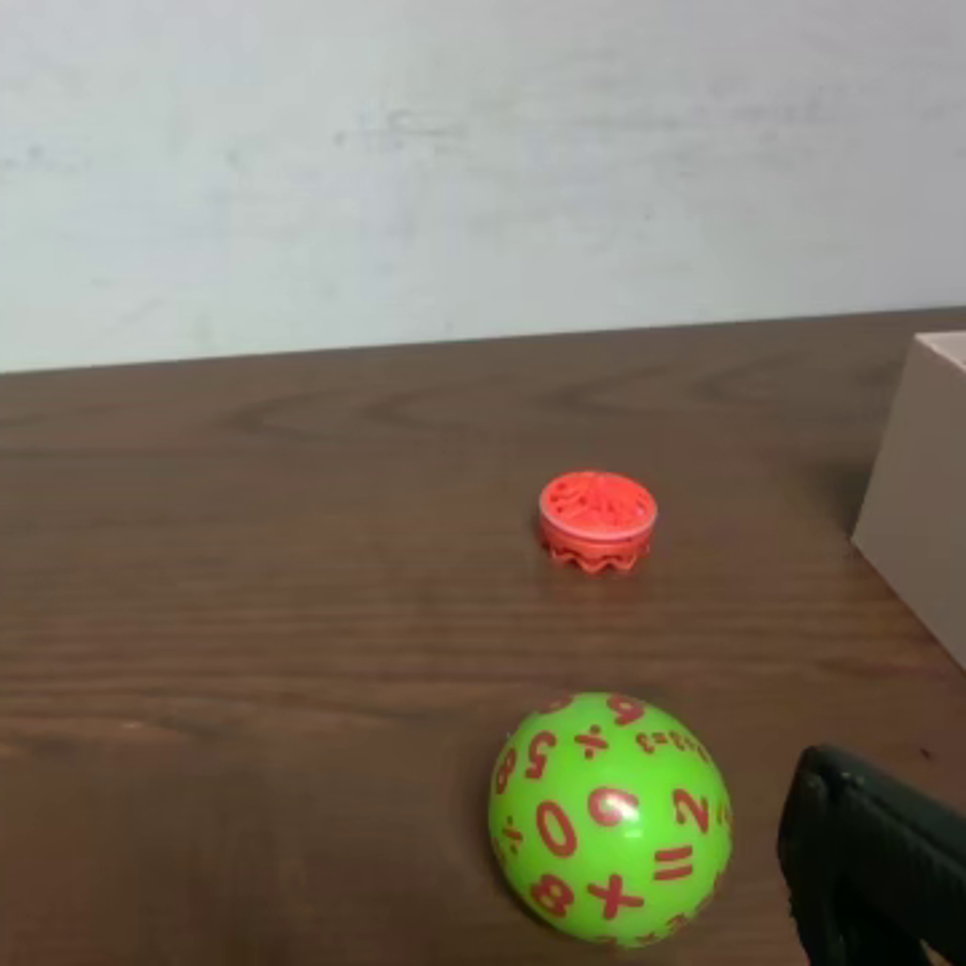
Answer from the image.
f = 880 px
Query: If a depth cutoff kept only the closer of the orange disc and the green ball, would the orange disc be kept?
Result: No
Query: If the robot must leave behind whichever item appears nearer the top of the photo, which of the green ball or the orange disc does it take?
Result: The green ball
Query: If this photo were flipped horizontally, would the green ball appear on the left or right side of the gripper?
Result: Left
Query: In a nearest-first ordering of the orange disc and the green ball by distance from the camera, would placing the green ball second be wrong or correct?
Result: Wrong
